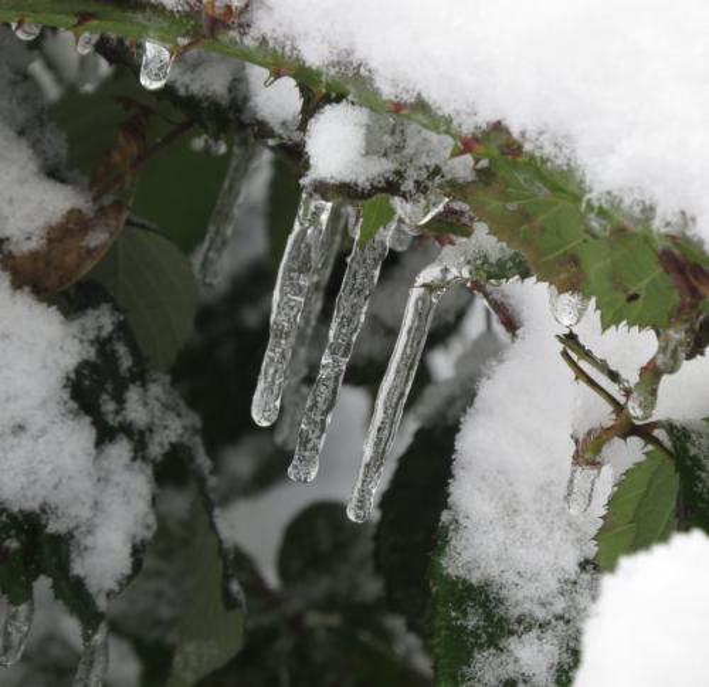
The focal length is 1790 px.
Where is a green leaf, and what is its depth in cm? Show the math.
Position in the image: (574, 242)
Opposite edges: (481, 173), (674, 312)
Span in pixels = √((674 − 481)² + (312 − 173)²) = 238 px
Real span ≈ 6.3 cm
Distance = focal length × real span ÷ span in pixels = 1790 × 6.3 ÷ 238 = 47.4 cm
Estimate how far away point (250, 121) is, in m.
0.591
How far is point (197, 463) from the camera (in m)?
0.680
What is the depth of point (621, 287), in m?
0.474
